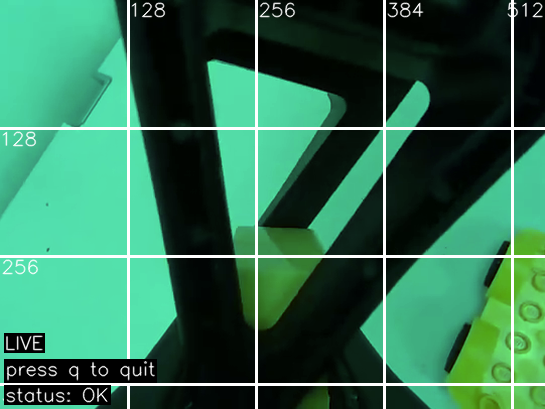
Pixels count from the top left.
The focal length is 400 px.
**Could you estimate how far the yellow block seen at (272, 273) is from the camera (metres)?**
0.067 metres

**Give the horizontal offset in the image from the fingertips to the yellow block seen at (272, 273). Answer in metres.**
Right by 0.002 metres

